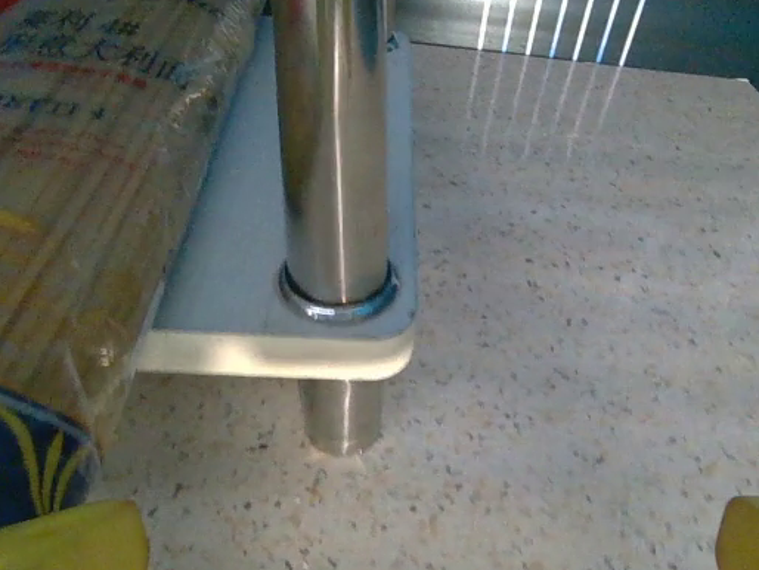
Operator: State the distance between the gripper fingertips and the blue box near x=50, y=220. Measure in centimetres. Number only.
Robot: 9.4
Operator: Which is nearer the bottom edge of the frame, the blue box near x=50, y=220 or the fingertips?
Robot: the fingertips
